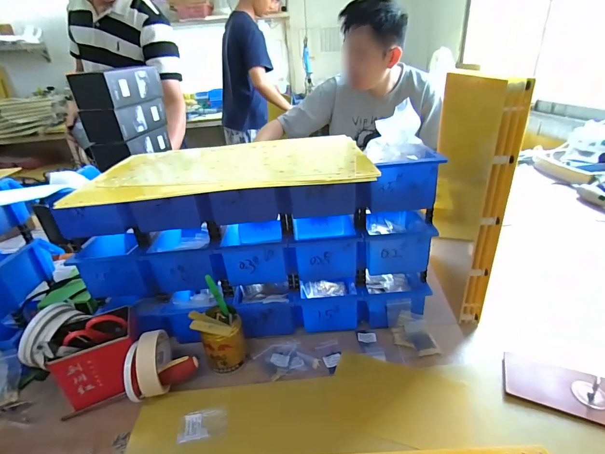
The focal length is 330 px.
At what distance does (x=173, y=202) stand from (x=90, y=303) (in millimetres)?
272

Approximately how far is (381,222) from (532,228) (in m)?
0.72

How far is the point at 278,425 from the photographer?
448 mm

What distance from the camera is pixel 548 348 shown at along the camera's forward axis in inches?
25.51

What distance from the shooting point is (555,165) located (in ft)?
3.77

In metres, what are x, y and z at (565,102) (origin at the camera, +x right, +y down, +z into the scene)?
(1.179, -0.560, 1.492)

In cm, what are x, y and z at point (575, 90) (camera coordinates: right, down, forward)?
(117.7, -58.9, 143.2)

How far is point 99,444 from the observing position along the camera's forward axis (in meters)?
0.43

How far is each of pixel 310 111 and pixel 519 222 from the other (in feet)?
2.71

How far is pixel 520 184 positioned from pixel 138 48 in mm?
1406

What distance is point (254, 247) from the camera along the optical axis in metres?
0.51

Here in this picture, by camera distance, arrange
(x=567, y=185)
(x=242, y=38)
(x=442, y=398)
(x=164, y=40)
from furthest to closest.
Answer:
(x=242, y=38), (x=164, y=40), (x=567, y=185), (x=442, y=398)

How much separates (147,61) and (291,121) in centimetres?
54.2

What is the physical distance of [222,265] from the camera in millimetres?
523

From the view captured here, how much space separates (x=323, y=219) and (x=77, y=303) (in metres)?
0.45

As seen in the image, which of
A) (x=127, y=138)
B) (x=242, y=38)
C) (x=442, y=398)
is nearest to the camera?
(x=442, y=398)

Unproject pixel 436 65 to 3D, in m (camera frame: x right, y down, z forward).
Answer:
(0.631, -0.758, 1.561)

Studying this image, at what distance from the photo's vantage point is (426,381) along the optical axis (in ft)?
1.60

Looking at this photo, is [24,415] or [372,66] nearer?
[24,415]

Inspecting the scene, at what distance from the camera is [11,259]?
1.732 ft

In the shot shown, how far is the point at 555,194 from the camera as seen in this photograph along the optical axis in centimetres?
104.1

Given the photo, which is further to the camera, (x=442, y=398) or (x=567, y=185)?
(x=567, y=185)

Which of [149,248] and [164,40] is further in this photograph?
[164,40]
